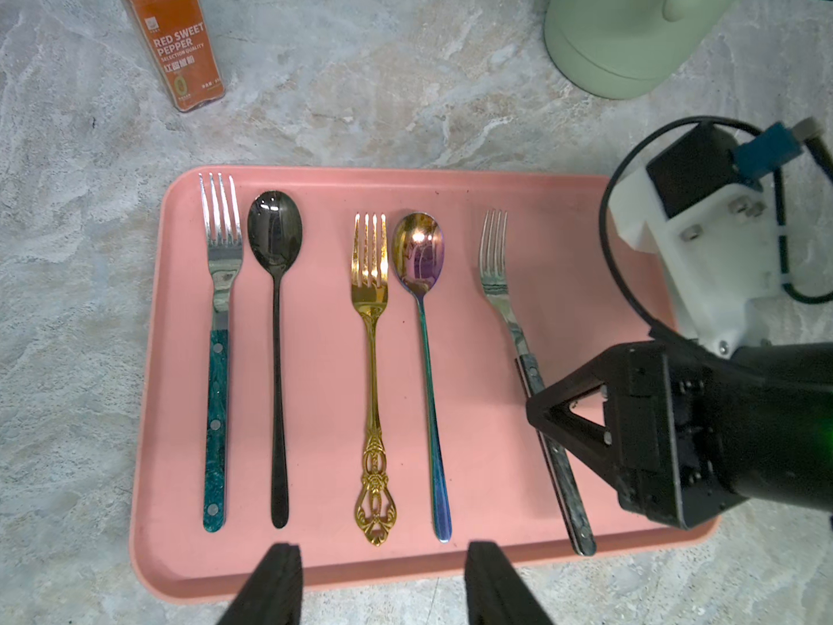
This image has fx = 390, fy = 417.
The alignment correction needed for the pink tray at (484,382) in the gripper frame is 2.8 inches right and 2.5 inches down.
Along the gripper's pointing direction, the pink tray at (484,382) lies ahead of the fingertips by 6.7 inches.
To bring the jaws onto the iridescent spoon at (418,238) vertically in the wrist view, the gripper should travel 0.9 inches up.
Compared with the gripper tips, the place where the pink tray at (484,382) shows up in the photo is higher.
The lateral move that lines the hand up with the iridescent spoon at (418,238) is 0.9 inches right.
